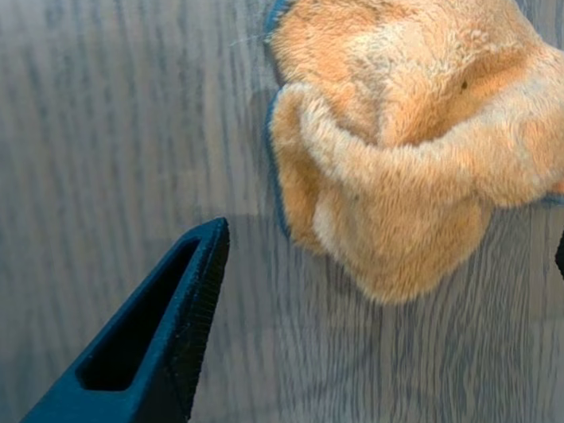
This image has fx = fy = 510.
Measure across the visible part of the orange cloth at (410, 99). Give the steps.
Actual size ≈ 12.2 cm
Edge pixels: (279, 186), (528, 23)
Size in pixels = √((528 - 279)² + (186 - 23)²) = 298 px
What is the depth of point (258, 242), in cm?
22.5
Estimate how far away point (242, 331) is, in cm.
23.6
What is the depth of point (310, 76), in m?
0.194
